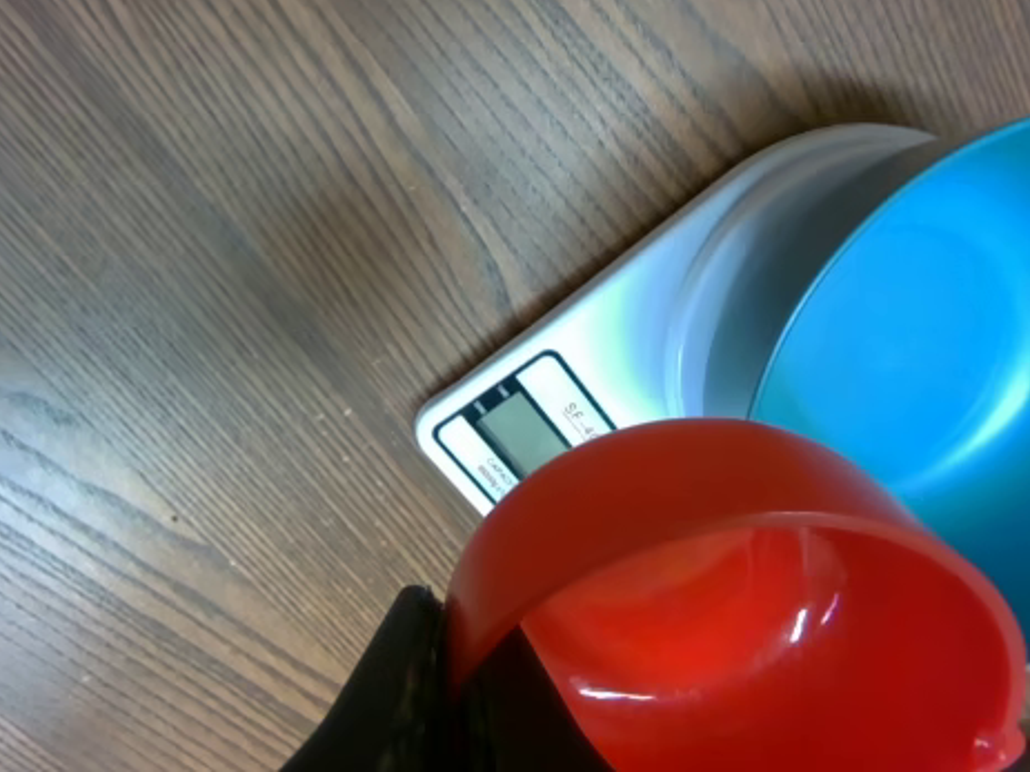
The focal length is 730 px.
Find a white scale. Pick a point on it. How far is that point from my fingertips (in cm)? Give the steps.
Where the fingertips would meet: pixel (455, 628), depth ≈ 9.5 cm
White scale: pixel (650, 348), depth ≈ 25.7 cm
Ahead = object depth − fingertip depth = 25.7 − 9.5 = 16.2 cm
Right of the fingertips ≈ 6.8 cm
Down from the fingertips ≈ -4.3 cm
Distance = √(ahead² + right² + down²) = √(16.2² + 6.8² + (-4.3)²) = 18.1 cm
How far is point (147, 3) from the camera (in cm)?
22.5
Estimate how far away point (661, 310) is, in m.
0.25
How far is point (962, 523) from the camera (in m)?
0.26
